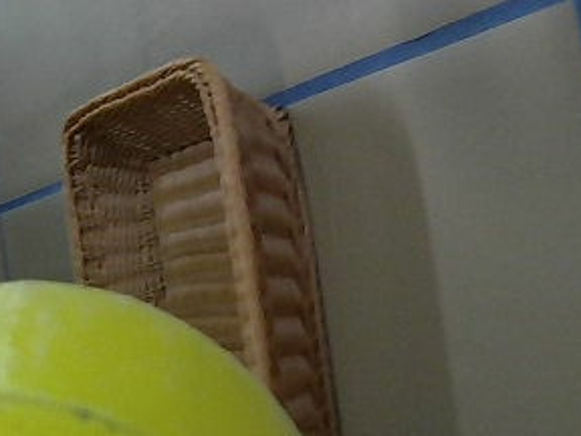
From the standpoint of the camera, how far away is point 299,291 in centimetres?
56.0

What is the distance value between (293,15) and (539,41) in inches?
7.22

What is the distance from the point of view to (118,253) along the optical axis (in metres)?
0.71

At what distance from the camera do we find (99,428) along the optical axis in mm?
177

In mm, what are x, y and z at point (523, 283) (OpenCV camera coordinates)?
(106, 30, 441)

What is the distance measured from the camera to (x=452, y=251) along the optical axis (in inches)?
18.67

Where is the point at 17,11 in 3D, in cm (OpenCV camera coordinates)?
(-28.4, -21.5, 94.0)

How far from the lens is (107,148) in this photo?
2.284ft

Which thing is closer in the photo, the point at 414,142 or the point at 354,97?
the point at 414,142

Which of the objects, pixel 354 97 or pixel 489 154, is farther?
pixel 354 97

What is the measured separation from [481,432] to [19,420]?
340 millimetres

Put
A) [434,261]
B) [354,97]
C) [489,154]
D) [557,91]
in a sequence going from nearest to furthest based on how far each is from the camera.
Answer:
1. [557,91]
2. [489,154]
3. [434,261]
4. [354,97]

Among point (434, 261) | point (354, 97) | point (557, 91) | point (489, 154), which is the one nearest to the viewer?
point (557, 91)

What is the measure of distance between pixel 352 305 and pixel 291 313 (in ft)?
0.12

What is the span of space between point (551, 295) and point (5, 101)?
28.77 inches

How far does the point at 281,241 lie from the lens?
1.795 ft

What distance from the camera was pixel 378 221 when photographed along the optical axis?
51.7 cm

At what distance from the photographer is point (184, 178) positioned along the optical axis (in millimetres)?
668

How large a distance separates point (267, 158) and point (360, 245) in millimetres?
73

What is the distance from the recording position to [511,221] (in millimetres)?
441

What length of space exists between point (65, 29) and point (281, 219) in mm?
396

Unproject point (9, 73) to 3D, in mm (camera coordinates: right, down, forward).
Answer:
(-304, -156, 983)
